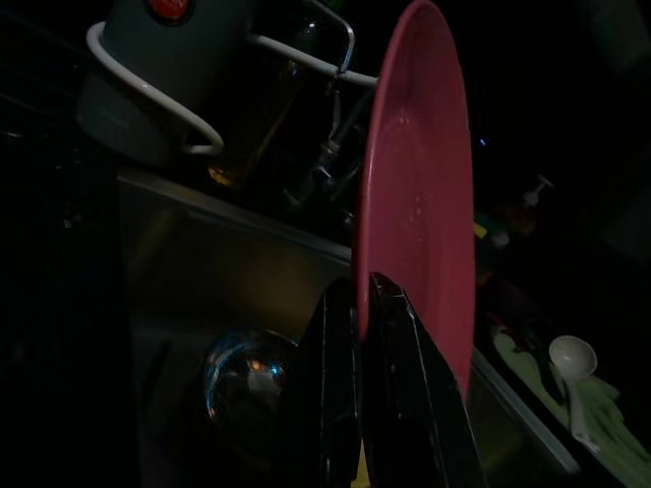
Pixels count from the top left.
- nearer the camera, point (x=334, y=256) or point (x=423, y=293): Point (x=423, y=293)
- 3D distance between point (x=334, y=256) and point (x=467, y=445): 22 inches
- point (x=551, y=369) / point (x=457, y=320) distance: 22 inches
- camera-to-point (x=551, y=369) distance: 27 inches
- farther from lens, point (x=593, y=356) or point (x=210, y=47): Point (x=593, y=356)
